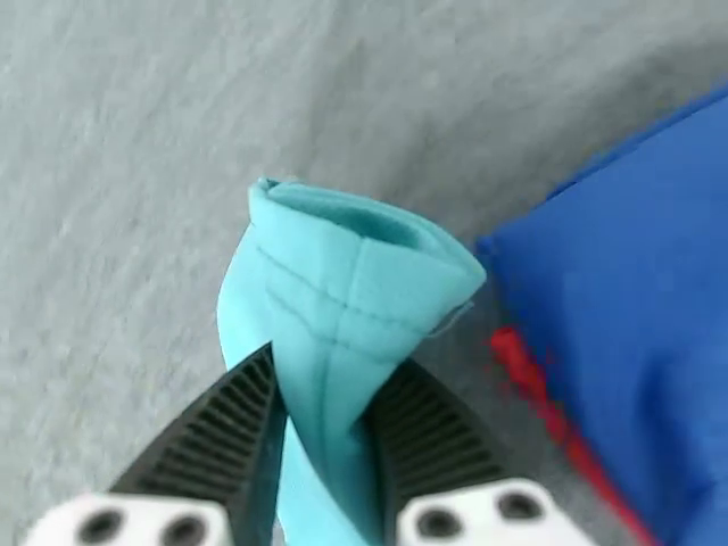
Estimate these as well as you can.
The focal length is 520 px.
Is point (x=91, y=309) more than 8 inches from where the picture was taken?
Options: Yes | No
Yes
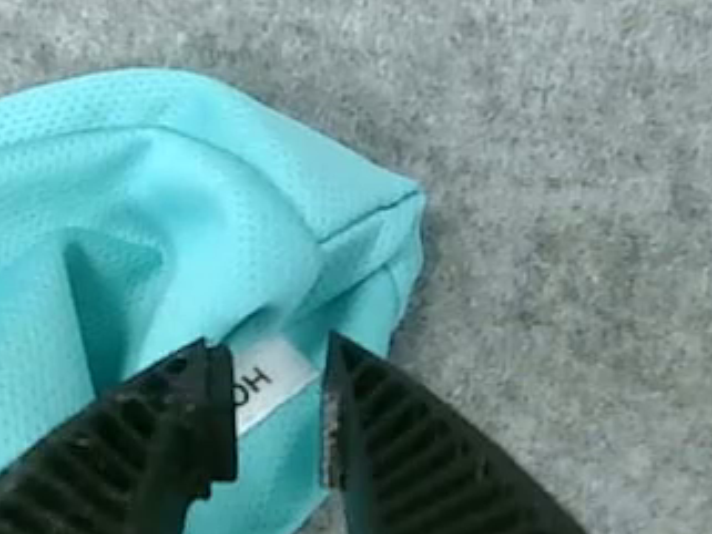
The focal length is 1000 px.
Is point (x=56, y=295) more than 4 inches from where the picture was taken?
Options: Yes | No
Yes
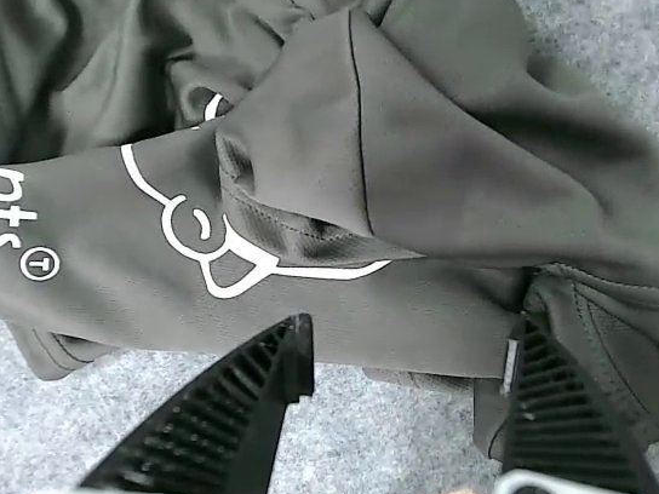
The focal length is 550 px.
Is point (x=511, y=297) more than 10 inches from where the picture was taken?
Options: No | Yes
No
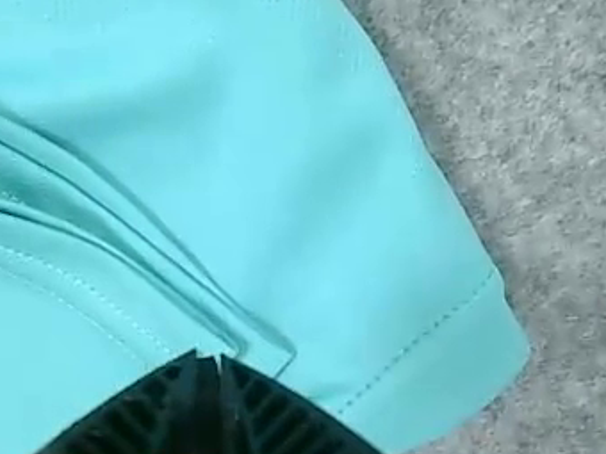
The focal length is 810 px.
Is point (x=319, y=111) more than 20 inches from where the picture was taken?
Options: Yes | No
No
